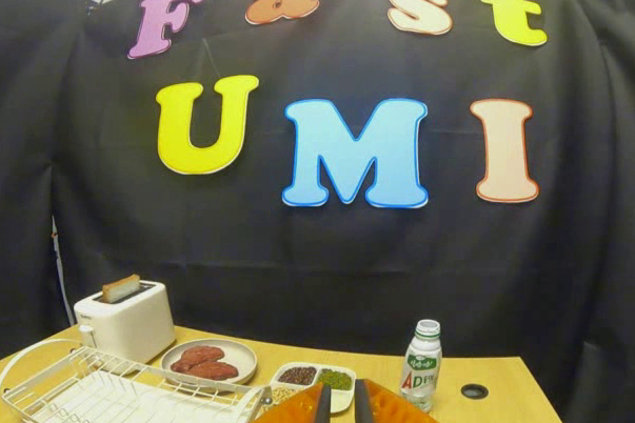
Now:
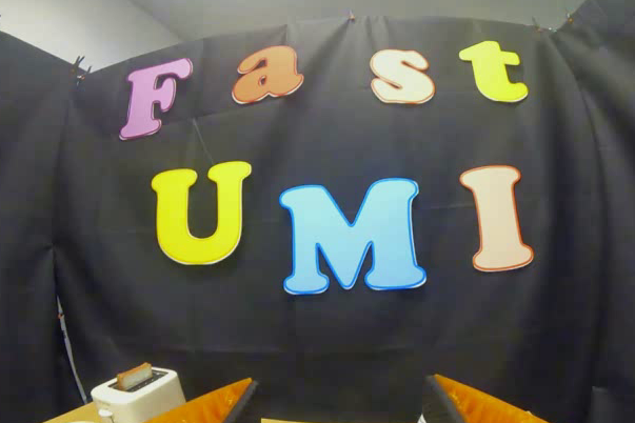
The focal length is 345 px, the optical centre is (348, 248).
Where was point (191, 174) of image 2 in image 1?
[197, 87]
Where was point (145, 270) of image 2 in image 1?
[142, 181]
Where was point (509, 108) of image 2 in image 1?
[526, 51]
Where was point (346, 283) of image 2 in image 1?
[346, 197]
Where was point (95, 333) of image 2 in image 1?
[86, 248]
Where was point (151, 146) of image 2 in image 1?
[158, 64]
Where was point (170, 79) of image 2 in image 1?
[183, 4]
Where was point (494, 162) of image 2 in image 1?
[506, 97]
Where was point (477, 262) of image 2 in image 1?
[481, 190]
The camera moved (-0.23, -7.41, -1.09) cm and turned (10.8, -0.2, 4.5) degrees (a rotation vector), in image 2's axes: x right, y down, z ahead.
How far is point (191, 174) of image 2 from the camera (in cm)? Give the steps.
Match in image 1: (197, 87)
Lens distortion: too large to triangulate
Estimated depth ≈ 86.7 cm
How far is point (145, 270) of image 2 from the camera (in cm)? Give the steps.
Match in image 1: (142, 181)
Lens distortion: too large to triangulate
Estimated depth ≈ 85.7 cm
